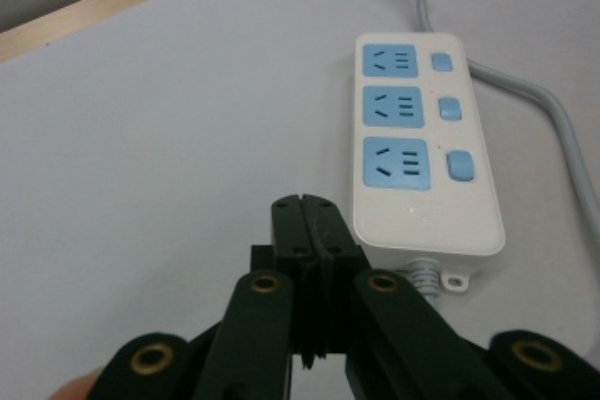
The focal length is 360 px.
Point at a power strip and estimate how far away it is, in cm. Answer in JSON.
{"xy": [425, 195], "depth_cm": 18.5}
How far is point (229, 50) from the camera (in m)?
0.309
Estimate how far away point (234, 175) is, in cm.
23.8
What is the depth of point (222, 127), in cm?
26.2
